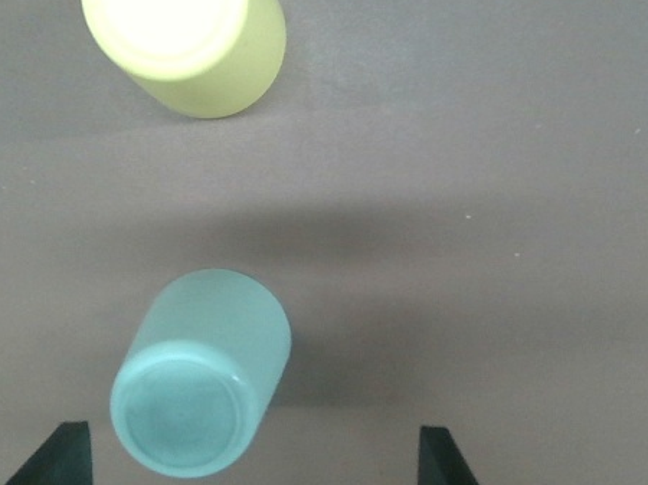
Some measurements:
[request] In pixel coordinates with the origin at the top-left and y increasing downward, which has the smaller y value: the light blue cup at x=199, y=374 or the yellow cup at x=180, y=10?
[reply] The yellow cup
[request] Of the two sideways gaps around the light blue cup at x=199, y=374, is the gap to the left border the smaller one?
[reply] Yes
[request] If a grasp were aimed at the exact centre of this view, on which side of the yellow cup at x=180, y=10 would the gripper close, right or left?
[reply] Right
